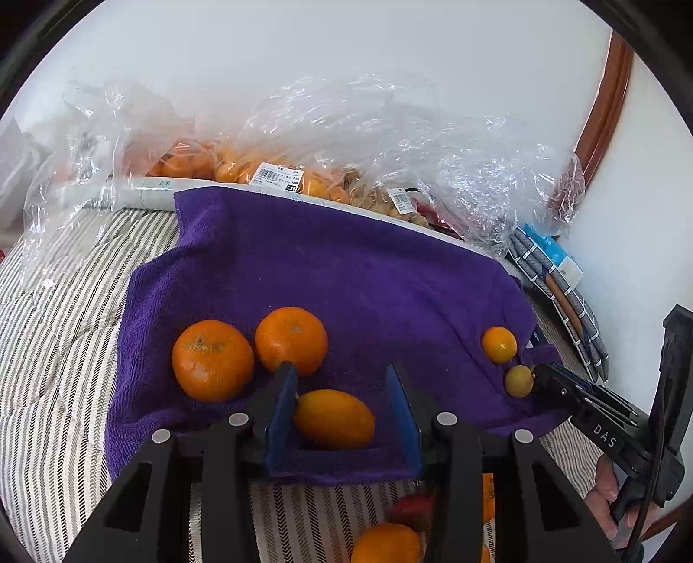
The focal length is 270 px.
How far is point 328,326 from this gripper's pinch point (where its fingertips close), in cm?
5.5

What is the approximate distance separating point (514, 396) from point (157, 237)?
338 millimetres

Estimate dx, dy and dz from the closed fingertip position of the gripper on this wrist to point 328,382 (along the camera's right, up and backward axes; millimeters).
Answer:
(-8, -14, -22)

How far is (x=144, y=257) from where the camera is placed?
0.174m

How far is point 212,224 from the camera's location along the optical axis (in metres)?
0.167

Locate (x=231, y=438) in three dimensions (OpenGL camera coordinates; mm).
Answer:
(-31, -39, -63)

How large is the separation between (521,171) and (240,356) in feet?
1.225

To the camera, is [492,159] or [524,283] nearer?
[492,159]

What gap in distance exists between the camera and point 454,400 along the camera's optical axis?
172 mm

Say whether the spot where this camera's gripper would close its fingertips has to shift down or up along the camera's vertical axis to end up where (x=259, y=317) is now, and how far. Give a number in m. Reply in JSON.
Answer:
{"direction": "up", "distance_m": 0.024}

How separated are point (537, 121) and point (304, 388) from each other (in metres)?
0.551

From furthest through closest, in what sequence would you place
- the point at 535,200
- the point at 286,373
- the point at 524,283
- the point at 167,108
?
the point at 524,283 → the point at 535,200 → the point at 167,108 → the point at 286,373

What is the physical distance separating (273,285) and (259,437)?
137 mm

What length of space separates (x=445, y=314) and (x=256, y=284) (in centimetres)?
16.5

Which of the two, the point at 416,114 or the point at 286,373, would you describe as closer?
the point at 286,373

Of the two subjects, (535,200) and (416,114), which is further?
(416,114)

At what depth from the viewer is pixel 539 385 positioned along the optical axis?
0.171m

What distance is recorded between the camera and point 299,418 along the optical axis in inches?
4.28

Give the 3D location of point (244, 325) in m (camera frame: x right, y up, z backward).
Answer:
(-0.060, -0.016, -0.158)

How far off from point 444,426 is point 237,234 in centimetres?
19.6

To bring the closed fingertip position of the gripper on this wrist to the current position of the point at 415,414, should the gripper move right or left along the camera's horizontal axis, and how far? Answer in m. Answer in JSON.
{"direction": "right", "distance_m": 0.024}

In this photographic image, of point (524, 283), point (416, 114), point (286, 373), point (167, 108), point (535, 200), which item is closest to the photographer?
point (286, 373)

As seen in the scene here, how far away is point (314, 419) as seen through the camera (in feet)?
0.354

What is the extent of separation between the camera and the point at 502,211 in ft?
0.985

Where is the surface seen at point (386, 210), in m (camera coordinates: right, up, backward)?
(0.053, 0.108, -0.302)

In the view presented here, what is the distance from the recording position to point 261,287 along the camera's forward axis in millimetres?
186

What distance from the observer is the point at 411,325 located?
211mm
